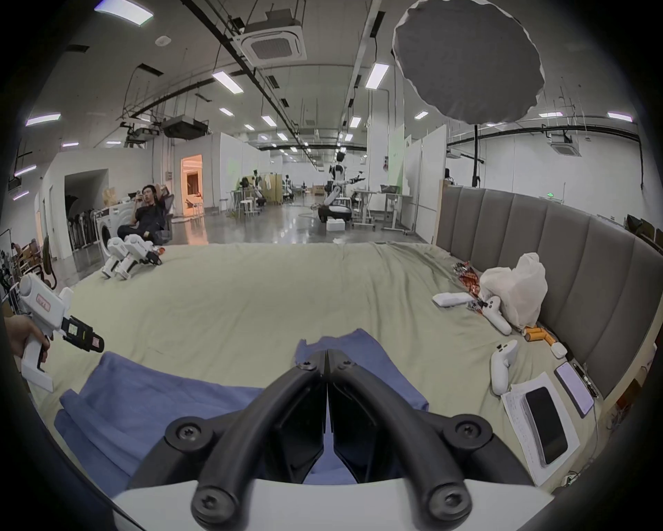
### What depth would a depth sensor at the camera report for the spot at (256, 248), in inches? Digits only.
35.7

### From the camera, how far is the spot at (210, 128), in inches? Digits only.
204.3

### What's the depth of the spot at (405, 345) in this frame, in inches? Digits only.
14.0

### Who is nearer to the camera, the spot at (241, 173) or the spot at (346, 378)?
spot at (346, 378)

